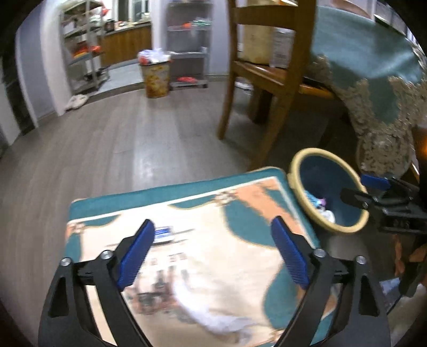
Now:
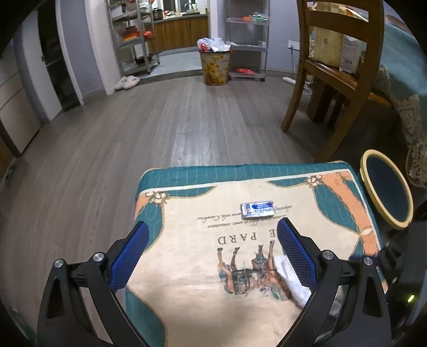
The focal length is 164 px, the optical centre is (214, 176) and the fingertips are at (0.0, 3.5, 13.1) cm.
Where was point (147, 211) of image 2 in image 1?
[71, 240]
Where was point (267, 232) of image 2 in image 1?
[167, 257]
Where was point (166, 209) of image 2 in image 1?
[83, 238]
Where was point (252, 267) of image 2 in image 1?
[153, 290]
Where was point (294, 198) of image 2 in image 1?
[198, 219]
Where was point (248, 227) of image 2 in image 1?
[148, 253]
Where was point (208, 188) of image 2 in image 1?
[115, 217]
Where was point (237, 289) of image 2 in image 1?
[143, 310]
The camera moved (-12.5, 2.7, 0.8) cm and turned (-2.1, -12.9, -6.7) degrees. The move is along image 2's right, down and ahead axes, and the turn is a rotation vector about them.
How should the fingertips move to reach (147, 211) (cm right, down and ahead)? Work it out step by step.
Match in image 1: (71, 240)
Lens distortion: too large to triangulate
Depth: about 27.5 cm
Right of the camera: about -12.1 cm
Down from the camera: about 6.3 cm
Offset = (right, down, depth) - fingertips = (-12.1, 6.3, 27.5) - (0.0, 3.5, 13.1) = (-12.1, 2.8, 14.4) cm
Is that point where the fingertips would close? no
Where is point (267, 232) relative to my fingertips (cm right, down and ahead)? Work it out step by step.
Match in image 1: (167, 257)
Lens distortion: too large to triangulate
Depth: about 25.0 cm
Right of the camera: about 8.8 cm
Down from the camera: about 9.3 cm
Offset = (right, down, depth) - fingertips = (8.8, 9.3, 25.0) - (0.0, 3.5, 13.1) = (8.8, 5.8, 11.9) cm
Is that point where the fingertips would close? no
